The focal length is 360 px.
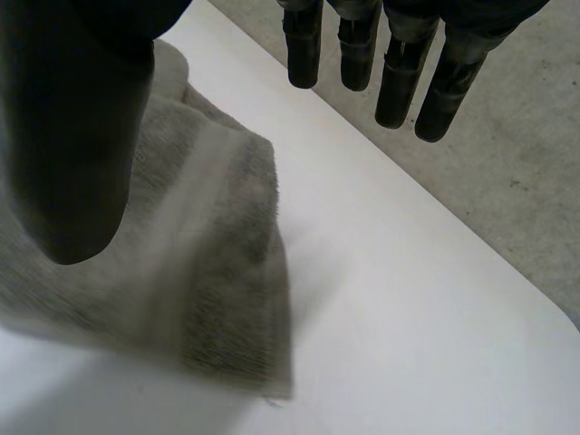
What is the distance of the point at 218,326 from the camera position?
21.4cm

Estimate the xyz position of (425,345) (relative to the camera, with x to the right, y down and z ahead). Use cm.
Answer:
(12.3, 11.6, 31.5)

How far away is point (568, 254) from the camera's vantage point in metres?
0.589

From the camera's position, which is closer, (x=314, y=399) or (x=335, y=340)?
(x=314, y=399)

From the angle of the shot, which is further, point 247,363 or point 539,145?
point 539,145

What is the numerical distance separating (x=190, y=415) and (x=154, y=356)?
34mm

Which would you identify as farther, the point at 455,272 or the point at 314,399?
the point at 455,272

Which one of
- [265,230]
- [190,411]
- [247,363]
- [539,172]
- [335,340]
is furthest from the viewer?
[539,172]

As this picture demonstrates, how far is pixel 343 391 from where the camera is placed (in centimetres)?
23.1

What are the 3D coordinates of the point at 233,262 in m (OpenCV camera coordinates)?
(-0.038, 0.034, 0.258)

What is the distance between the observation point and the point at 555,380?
41.4cm

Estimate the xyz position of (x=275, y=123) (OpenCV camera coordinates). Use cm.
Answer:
(-1.6, -12.4, 49.0)

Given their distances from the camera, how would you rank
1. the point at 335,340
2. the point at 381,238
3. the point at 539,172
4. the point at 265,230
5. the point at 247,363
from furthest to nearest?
the point at 539,172 > the point at 381,238 > the point at 265,230 > the point at 335,340 > the point at 247,363

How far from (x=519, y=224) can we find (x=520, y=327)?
0.733ft

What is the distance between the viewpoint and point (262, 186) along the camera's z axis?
33.6 centimetres

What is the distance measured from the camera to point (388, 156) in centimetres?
69.0

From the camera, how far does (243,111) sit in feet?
1.531

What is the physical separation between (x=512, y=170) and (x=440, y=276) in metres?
0.297

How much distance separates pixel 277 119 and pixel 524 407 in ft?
1.428

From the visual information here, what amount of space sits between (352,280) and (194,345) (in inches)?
6.58

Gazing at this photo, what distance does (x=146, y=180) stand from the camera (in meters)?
0.262

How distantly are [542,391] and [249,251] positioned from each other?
35.9cm

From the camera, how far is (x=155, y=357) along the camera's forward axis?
0.589 feet
